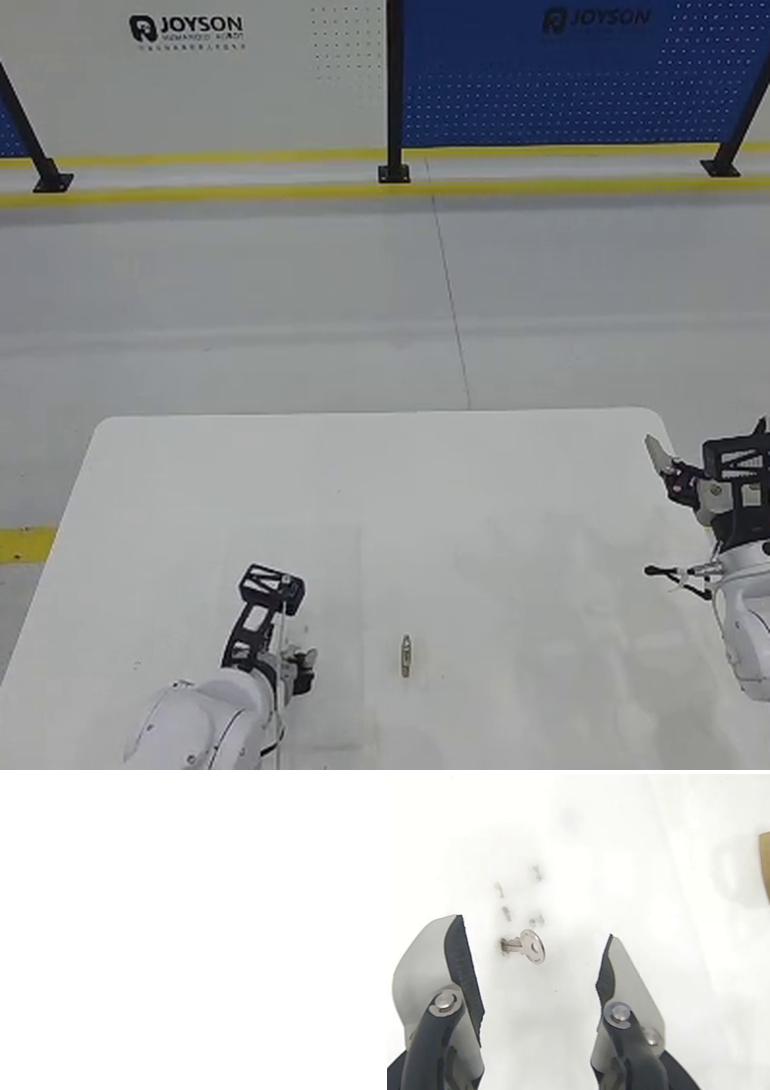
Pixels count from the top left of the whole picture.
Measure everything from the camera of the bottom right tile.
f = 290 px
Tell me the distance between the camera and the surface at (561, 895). 16.9 centimeters
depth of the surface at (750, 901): 18.6 centimeters
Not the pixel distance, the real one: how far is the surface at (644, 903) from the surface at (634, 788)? 6.7 centimeters
